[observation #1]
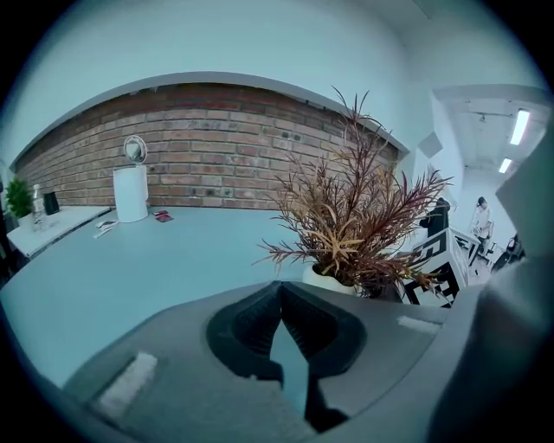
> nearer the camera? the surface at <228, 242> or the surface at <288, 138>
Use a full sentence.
Measured from the camera, the closer of the surface at <228, 242> and the surface at <288, 138> is the surface at <228, 242>.
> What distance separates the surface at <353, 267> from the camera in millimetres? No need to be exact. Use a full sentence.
The camera sees the surface at <353, 267> at a depth of 163 mm.
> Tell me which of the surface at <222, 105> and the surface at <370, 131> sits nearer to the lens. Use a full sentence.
Of the surface at <370, 131> and the surface at <222, 105>, the one nearer the lens is the surface at <222, 105>.
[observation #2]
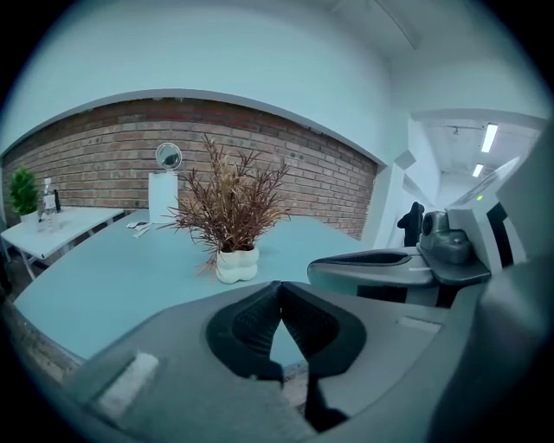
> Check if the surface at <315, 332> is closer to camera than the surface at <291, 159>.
yes
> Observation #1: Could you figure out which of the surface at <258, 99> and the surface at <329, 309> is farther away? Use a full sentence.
Between the surface at <258, 99> and the surface at <329, 309>, the object deeper in the scene is the surface at <258, 99>.
